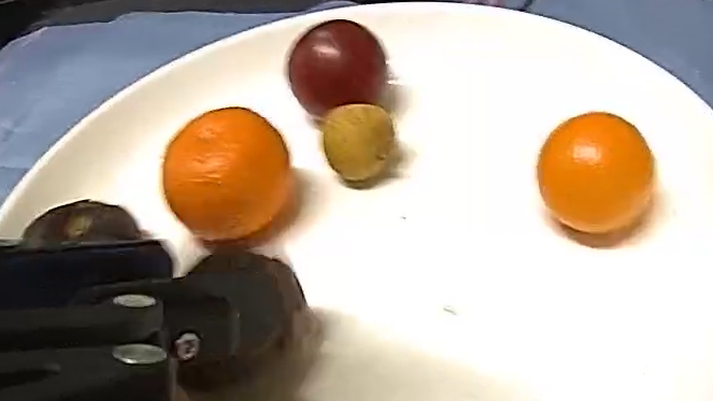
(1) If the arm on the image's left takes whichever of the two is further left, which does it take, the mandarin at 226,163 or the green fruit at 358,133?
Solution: the mandarin
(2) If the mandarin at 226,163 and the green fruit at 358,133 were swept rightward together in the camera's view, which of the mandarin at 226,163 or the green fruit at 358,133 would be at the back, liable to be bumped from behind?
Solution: the mandarin
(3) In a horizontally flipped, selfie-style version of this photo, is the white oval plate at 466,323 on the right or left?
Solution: left
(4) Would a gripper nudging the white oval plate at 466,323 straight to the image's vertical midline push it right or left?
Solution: left
